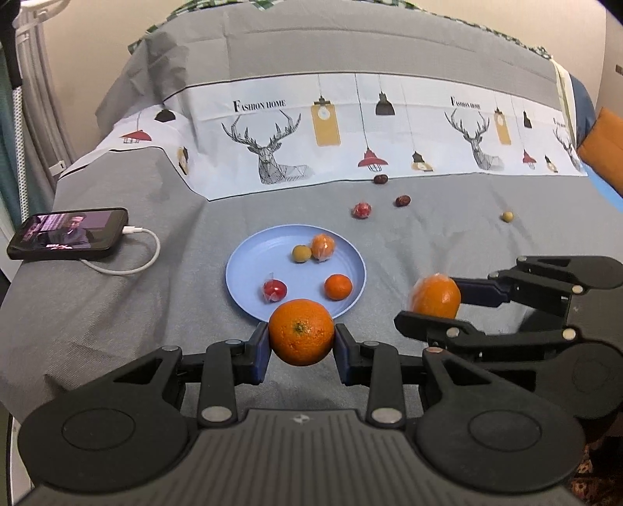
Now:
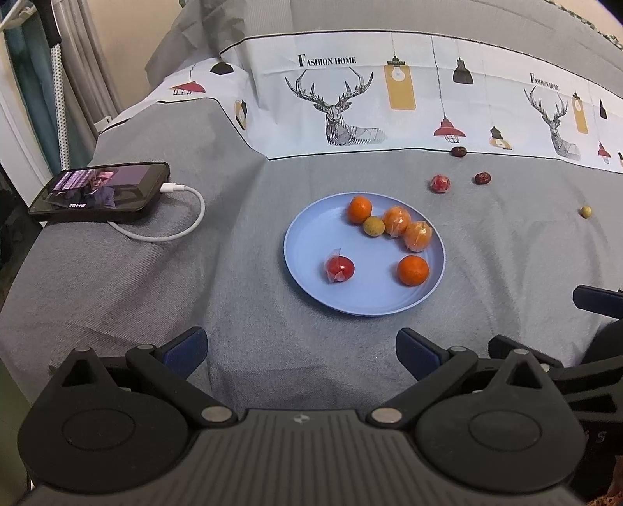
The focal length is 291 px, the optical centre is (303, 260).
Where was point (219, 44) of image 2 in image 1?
[162, 92]
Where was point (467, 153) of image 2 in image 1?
[389, 179]
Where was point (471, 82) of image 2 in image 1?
[393, 113]
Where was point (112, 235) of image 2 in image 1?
[84, 270]
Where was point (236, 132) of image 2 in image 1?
[179, 178]
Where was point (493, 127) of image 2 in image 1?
[415, 152]
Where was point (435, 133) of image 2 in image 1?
[359, 164]
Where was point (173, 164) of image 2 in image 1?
[129, 209]
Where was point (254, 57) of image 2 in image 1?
[194, 105]
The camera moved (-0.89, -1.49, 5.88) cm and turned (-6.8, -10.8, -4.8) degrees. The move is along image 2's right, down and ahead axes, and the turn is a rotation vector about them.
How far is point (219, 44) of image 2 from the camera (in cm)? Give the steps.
Match in image 1: (162, 92)
Lens distortion: too large to triangulate
Estimated depth ≈ 51.2 cm
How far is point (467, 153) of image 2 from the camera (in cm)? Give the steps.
Match in image 1: (389, 179)
Lens distortion: too large to triangulate
Estimated depth ≈ 50.1 cm
